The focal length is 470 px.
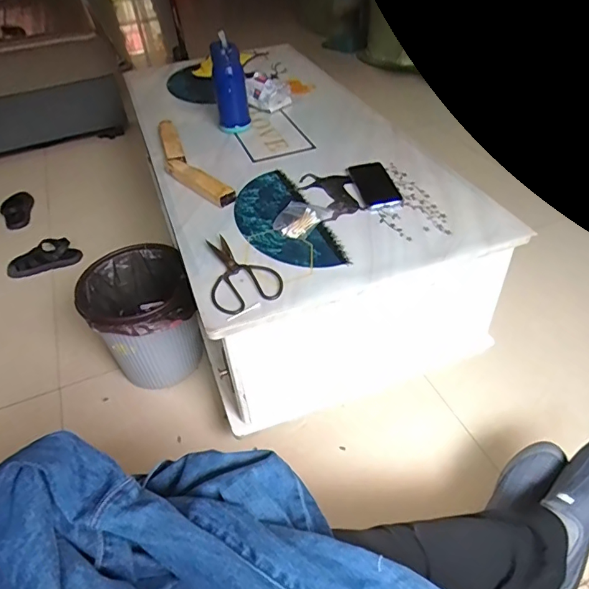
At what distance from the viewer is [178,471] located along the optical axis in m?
0.493

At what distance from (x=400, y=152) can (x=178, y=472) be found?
89.1 cm

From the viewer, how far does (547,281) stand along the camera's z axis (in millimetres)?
1289

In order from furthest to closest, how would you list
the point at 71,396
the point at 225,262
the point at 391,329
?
the point at 71,396 → the point at 391,329 → the point at 225,262

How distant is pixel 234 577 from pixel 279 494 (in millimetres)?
102

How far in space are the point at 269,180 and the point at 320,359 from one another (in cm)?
41.6

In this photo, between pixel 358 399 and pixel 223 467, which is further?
pixel 358 399

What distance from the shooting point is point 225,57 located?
1.114 m

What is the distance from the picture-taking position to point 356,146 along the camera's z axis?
44.27 inches

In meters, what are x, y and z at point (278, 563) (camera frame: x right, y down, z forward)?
(-0.013, 0.214, 0.377)

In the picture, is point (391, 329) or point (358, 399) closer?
point (391, 329)

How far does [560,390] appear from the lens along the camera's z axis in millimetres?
1068

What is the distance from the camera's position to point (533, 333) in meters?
1.169

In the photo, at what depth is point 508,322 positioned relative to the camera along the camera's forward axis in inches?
46.38

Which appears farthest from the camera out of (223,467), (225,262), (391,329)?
(391,329)

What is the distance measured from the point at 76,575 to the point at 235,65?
43.17 inches

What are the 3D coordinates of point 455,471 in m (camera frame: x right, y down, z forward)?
(0.329, 0.361, 0.969)

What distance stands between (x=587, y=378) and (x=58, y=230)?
5.428 feet

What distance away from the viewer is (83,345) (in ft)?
4.262

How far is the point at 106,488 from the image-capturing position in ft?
1.281

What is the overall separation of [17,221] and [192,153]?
3.025 feet

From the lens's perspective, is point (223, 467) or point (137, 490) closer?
point (137, 490)

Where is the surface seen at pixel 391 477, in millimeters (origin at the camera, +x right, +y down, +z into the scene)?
(200, 377, 977)
